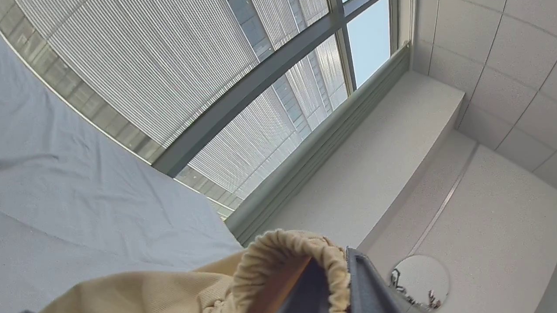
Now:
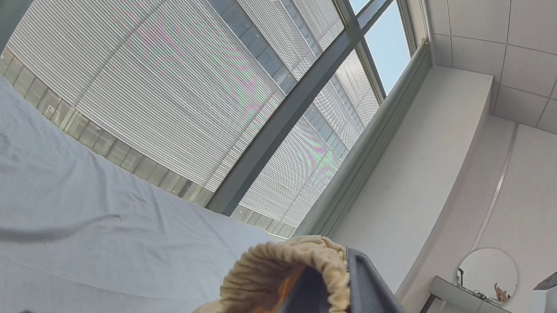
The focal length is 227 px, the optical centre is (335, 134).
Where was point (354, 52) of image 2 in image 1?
[333, 38]
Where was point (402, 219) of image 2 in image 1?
[347, 212]
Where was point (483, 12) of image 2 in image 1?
[469, 30]
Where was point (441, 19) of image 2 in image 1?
[427, 26]
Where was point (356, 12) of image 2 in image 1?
out of view
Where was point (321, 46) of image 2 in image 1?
[307, 25]
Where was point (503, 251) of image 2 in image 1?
[440, 260]
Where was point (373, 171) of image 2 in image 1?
[328, 159]
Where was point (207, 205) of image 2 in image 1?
[154, 162]
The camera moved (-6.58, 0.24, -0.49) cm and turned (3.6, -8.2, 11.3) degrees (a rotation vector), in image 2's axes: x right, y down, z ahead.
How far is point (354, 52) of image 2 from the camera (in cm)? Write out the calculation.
Same point in image 1: (333, 38)
Lens distortion: small
Corrected for the turn = (333, 38) rotated by (-3.6, 8.2, -11.3) degrees = (348, 53)
Shift in x = 348 - 354 = -6 px, too small to triangulate
Estimated depth ~ 186.8 cm
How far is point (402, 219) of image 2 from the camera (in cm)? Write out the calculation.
Same point in image 1: (347, 212)
Lens distortion: small
Corrected for the turn = (347, 212) rotated by (-3.6, 8.2, -11.3) degrees = (398, 223)
Shift in x = 398 - 402 = -4 px, too small to triangulate
Estimated depth ~ 190.1 cm
